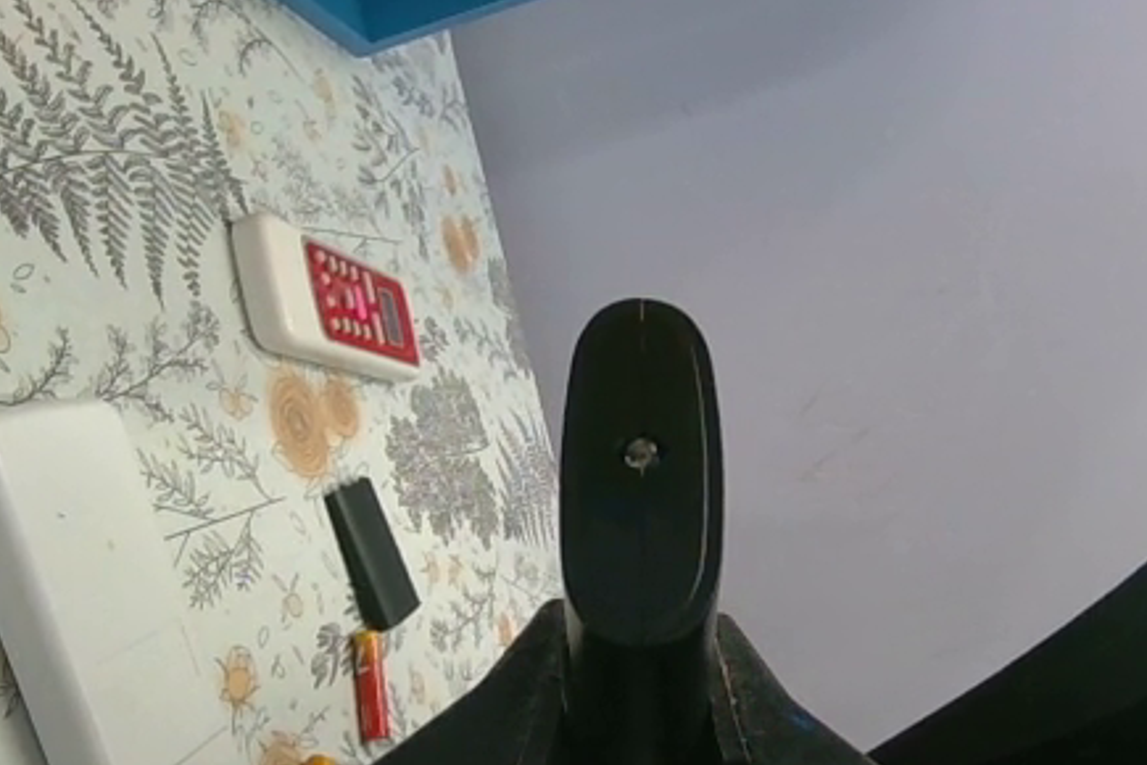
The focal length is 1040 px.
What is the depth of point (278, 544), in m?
0.378
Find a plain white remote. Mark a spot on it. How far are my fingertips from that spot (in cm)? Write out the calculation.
Where the fingertips would meet: pixel (642, 633), depth ≈ 14.9 cm
Plain white remote: pixel (43, 484), depth ≈ 24.7 cm
Ahead = object depth - fingertip depth = 24.7 - 14.9 = 9.8 cm
Right of the fingertips ≈ -14.5 cm
Down from the fingertips ≈ -2.4 cm
Straight-line distance = √(ahead² + right² + down²) = √(9.8² + (-14.5)² + (-2.4)²) = 17.7 cm
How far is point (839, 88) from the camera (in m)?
0.768
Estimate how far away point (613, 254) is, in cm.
80.8
